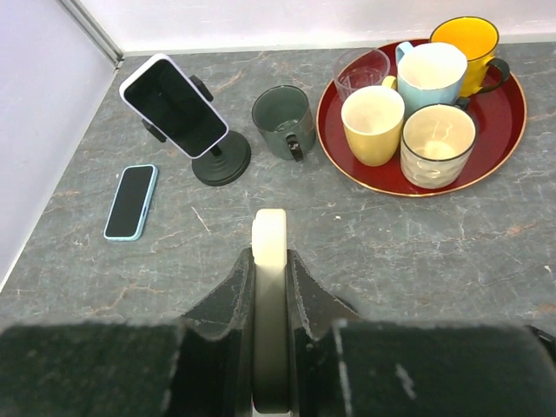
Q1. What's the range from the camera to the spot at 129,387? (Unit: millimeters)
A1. Around 30 mm.

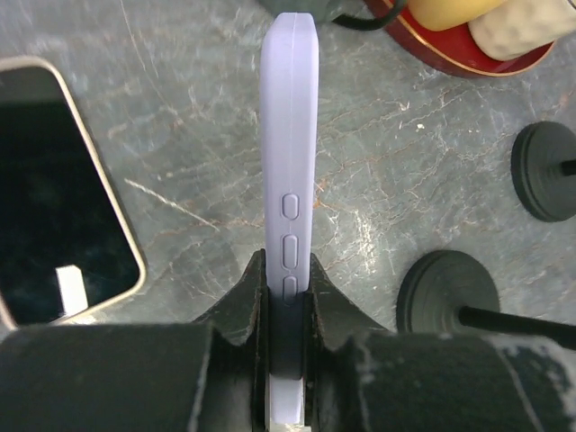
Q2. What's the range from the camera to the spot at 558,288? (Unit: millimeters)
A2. Around 387 mm.

